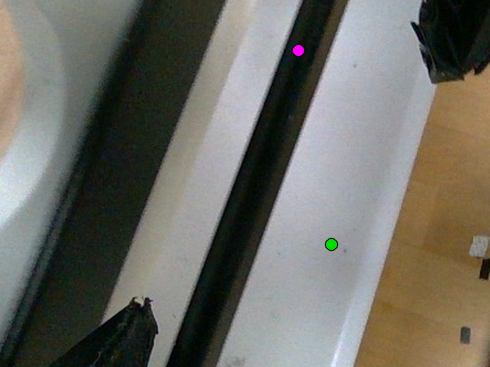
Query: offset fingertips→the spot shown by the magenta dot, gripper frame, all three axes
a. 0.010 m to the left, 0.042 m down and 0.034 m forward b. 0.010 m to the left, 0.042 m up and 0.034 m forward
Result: b
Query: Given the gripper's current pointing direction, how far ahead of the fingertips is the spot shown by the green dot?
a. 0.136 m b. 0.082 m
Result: a
